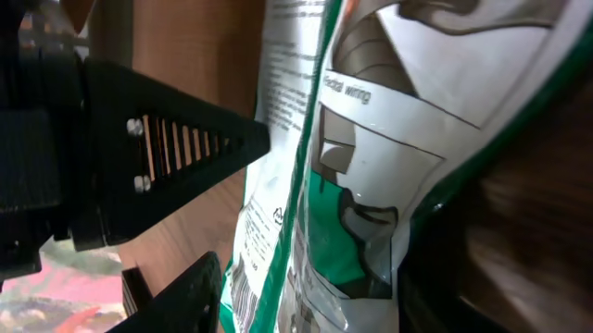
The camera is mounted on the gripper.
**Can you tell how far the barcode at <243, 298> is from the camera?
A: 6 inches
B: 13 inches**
A: 6 inches

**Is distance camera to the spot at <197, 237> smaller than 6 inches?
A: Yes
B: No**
B: No

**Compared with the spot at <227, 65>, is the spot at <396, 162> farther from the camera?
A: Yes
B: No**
B: No

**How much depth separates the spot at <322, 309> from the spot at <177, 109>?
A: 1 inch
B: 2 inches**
A: 1 inch

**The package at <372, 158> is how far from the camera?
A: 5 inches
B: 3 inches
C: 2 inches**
B: 3 inches

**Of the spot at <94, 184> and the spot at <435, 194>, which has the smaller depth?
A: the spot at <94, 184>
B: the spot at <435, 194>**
B: the spot at <435, 194>

